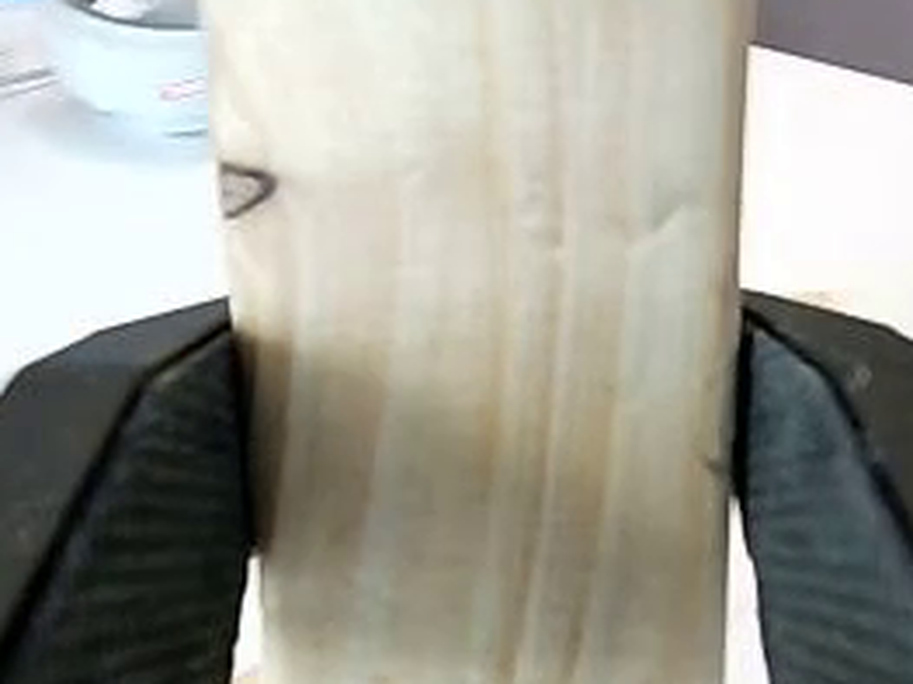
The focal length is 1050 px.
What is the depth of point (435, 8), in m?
0.08
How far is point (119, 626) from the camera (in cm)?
6.4
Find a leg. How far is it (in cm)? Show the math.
Location: (480, 105)
Edge pixels: (220, 177), (741, 177)
Apparent size = 741 - 220 = 521 px
Real size ≈ 4.1 cm
Depth = focal length · real size / apparent size = 1050 · 4.1 / 521 = 8.3 cm
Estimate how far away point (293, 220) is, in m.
0.08
